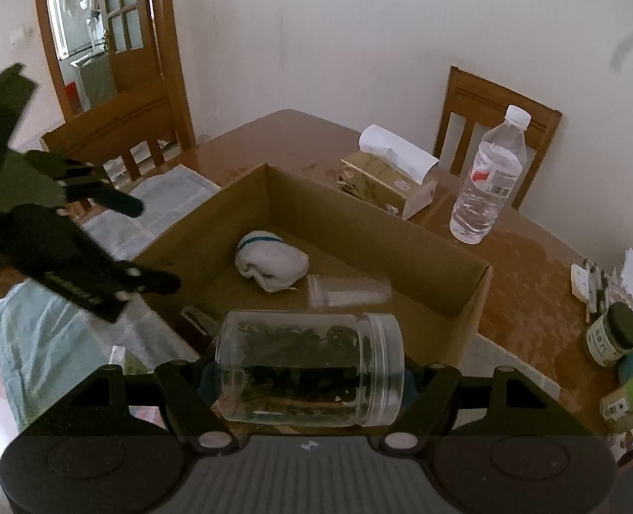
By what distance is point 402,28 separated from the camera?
84.7 cm

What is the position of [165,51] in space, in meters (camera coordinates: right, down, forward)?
(-0.938, -1.323, 1.514)

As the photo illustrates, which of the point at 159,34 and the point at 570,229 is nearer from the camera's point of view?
the point at 570,229

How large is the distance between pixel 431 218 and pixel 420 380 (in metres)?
0.426

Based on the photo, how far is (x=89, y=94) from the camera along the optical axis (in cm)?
189.7

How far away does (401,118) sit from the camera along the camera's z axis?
1.092m

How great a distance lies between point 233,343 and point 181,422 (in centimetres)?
5.0

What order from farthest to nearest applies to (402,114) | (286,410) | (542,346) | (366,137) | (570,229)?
(402,114) > (570,229) > (366,137) > (542,346) > (286,410)

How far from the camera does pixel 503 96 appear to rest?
75.7 cm

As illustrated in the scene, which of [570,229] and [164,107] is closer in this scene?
[164,107]

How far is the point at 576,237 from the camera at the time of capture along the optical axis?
0.846 metres

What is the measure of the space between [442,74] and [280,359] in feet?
3.619

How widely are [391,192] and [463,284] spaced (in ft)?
0.613

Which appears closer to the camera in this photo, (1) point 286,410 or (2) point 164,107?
(1) point 286,410

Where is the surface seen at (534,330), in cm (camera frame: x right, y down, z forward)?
(29.7, 9.5, 34.5)

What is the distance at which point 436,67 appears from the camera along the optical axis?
2.860ft

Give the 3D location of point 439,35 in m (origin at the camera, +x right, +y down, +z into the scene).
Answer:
(0.403, -0.735, 0.787)

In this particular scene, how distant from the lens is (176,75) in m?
1.667

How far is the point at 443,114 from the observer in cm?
90.1

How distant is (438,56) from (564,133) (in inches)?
18.80

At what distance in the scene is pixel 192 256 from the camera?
1.094 feet

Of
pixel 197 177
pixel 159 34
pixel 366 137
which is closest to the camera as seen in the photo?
pixel 366 137

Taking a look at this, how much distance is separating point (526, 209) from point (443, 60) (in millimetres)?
593
